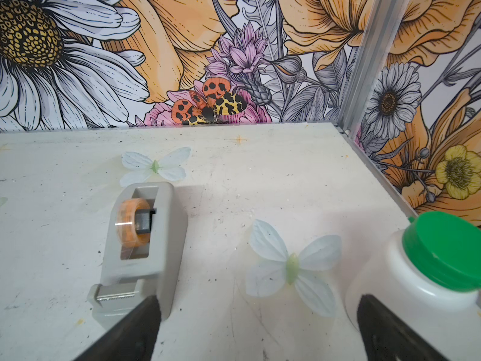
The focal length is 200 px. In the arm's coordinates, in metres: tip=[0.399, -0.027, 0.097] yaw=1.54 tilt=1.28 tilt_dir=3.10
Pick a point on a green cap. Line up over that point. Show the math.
Green cap: at (448, 248)
Spot straight below the gripper: (254, 351)
Offset right in the image ≈ 0.101 m
Offset up in the image ≈ 0.023 m
Image right, in the arm's axes = (cos(yaw), sin(yaw)) = (cos(1.54), sin(1.54)) = (0.031, 1.000)
Image up, in the arm's axes = (-sin(yaw), cos(yaw)) = (-1.000, 0.031)
Move = offset right × image right + offset up × image up = 0.101 × (0.031, 1.000) + 0.023 × (-1.000, 0.031) = (-0.020, 0.102) m
New position = tip + move = (0.399, -0.027) + (-0.020, 0.102) = (0.379, 0.075) m
Length of the move = √((-0.020)² + 0.102²) = 0.104 m
Lined up already (within 0.02 m)? 0.104 ≥ 0.02, so no
